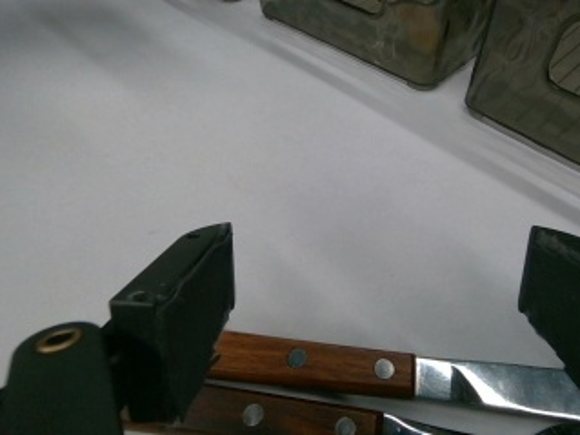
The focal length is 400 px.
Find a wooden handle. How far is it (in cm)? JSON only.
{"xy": [262, 359], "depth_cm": 12.1}
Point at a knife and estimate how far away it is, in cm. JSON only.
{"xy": [537, 392], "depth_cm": 11.8}
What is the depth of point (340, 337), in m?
0.134
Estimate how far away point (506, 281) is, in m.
0.146
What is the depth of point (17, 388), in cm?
5.1
